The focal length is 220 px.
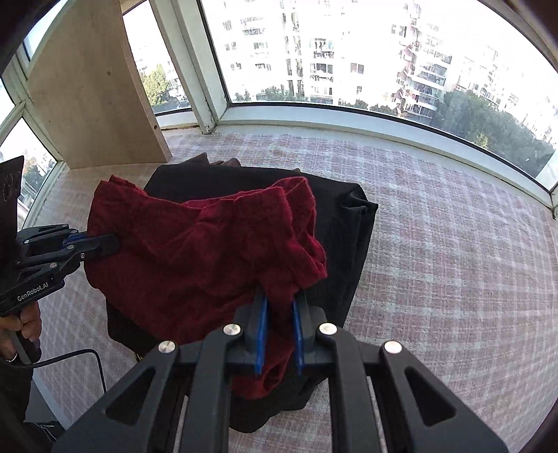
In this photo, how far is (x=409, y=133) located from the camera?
0.287m

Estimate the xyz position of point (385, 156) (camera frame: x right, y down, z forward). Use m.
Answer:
(0.161, -0.116, 0.288)

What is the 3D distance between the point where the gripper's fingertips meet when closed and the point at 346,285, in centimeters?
6.9

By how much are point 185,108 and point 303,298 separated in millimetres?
457

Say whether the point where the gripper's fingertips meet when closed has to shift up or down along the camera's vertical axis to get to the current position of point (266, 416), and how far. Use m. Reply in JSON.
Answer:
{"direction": "down", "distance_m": 0.111}

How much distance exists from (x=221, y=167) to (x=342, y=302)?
0.599ft

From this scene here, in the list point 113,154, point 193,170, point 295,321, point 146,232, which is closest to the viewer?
point 295,321

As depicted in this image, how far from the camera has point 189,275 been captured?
13.3 centimetres

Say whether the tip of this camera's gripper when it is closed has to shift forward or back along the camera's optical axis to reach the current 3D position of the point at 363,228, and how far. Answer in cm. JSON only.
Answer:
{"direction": "forward", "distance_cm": 6.3}

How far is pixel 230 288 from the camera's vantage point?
0.123 meters

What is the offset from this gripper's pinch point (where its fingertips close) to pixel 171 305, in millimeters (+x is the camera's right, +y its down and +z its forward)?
(-79, 15, 4)

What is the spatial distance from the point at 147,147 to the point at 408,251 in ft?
1.441

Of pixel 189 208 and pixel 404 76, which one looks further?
pixel 404 76

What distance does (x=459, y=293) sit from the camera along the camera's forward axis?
18.5 cm

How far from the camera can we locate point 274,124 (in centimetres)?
33.9

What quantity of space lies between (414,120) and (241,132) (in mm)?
309

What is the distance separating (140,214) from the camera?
144 mm

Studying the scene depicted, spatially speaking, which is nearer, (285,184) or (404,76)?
(285,184)

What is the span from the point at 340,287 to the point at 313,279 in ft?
0.239

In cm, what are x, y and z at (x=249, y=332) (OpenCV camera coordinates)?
(-1.2, 3.9, 7.8)

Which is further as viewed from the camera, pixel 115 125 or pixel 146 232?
pixel 115 125

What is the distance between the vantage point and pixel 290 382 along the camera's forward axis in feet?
0.440

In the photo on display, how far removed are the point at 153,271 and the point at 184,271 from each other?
3.4 cm

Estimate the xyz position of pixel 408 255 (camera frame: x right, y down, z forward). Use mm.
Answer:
(150, 27, 218)

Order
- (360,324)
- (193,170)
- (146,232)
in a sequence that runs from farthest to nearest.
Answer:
(193,170)
(360,324)
(146,232)

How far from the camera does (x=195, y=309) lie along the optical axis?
0.127 meters

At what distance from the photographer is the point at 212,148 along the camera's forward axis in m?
0.334
